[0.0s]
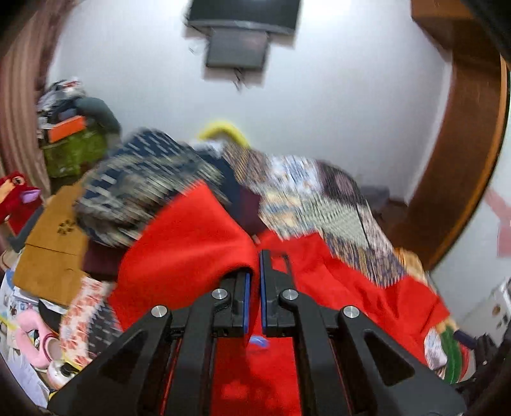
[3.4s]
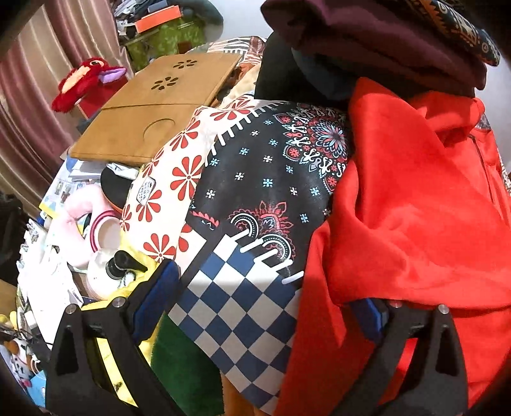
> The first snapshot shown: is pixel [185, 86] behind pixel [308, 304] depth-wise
yep
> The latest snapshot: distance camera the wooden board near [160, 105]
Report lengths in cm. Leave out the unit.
36.2
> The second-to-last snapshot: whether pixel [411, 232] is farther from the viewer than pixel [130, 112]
yep
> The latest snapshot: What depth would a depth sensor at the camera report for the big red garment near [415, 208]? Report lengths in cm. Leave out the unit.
10.8
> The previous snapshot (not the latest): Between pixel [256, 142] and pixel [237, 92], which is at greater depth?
pixel [256, 142]
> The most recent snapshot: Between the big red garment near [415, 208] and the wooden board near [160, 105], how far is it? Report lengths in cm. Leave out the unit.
47.6
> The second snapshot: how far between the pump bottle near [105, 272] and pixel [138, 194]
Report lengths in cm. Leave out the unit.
10.8
